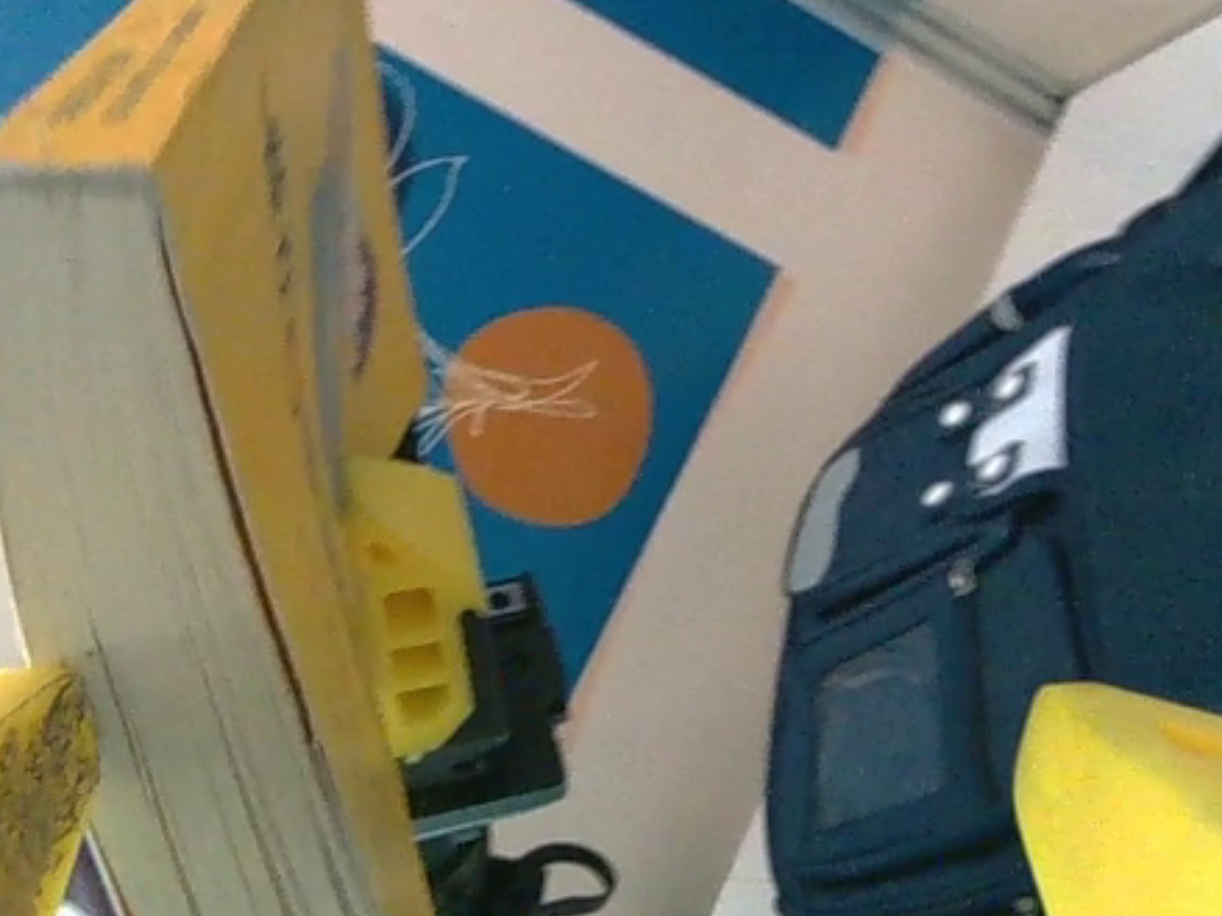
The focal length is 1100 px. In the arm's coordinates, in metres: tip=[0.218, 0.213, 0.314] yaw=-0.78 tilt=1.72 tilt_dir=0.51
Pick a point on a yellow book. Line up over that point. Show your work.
Yellow book: pixel (187, 310)
Spot straight below the gripper: (553, 730)
Error right in the picture ≈ 0.019 m (measured in the arm's xy plane; from this camera angle, the point appears left of the landing spot)
Error up in the picture ≈ -0.008 m (measured in the arm's xy plane; from this camera angle, the point appears above the landing spot)
Picture right, in the arm's axes = (cos(yaw), sin(yaw)) = (cos(-0.78), sin(-0.78)) = (0.711, -0.703)
Picture up, in the arm's axes = (-sin(yaw), cos(yaw)) = (0.703, 0.711)
Move = error right × picture right + error up × picture up = 0.019 × (0.711, -0.703) + (-0.008) × (0.703, 0.711) = (0.008, -0.019) m
Goal = tip + move = (0.218, 0.213) + (0.008, -0.019) = (0.226, 0.194) m
Length of the move = √(0.008² + (-0.019)²) = 0.021 m
Lined up before moving (within 0.02 m)? 0.021 ≥ 0.02, so no
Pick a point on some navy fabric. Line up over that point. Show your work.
Navy fabric: pixel (1095, 491)
Spot straight below the gripper: (553, 730)
Error right in the picture ≈ 0.041 m
Error up in the picture ≈ 0.322 m
Picture right, in the arm's axes = (cos(yaw), sin(yaw)) = (cos(-0.78), sin(-0.78)) = (0.711, -0.703)
Picture up, in the arm's axes = (-sin(yaw), cos(yaw)) = (0.703, 0.711)
Move = error right × picture right + error up × picture up = 0.041 × (0.711, -0.703) + 0.322 × (0.703, 0.711) = (0.256, 0.200) m
Goal = tip + move = (0.218, 0.213) + (0.256, 0.200) = (0.474, 0.413) m
Length of the move = √(0.256² + 0.200²) = 0.325 m
Lined up before moving (within 0.02 m)? 0.325 ≥ 0.02, so no
